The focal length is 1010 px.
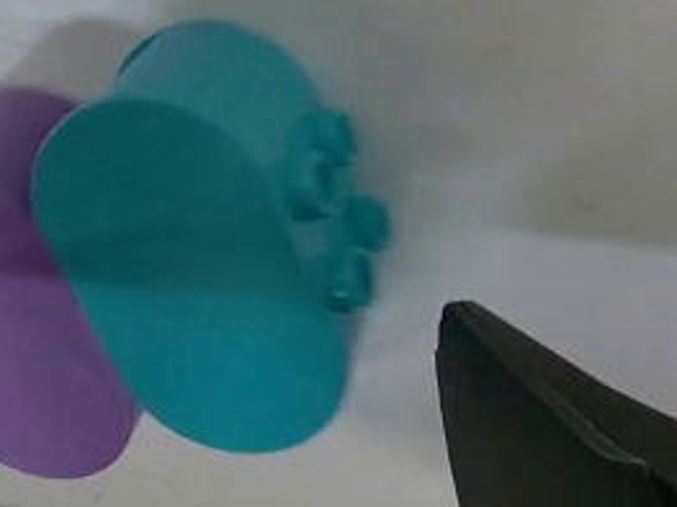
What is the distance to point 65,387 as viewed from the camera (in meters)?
0.162

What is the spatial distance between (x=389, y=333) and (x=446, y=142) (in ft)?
0.130

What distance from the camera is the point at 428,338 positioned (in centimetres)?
18.4

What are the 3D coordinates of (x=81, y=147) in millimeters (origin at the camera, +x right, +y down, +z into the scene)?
(-35, -14, 136)

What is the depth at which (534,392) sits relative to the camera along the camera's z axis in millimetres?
109

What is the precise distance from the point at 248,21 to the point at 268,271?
4.3 cm

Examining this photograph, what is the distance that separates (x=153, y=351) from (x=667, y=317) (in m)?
0.084

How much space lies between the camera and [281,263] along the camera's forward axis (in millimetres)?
139

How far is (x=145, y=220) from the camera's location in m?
0.139

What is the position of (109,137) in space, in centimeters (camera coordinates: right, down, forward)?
(-3.1, -1.6, 13.4)

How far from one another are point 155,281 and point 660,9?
8.1cm

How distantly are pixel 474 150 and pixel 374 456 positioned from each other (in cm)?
7.0

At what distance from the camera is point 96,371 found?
0.522 ft

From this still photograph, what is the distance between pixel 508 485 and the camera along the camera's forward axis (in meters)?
0.117

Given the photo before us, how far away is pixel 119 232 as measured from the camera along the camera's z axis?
141 millimetres

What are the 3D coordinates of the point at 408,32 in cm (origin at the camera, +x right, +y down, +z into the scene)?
(1.0, -3.4, 15.4)

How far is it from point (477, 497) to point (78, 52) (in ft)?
0.313

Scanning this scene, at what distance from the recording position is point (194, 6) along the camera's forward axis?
0.519 ft
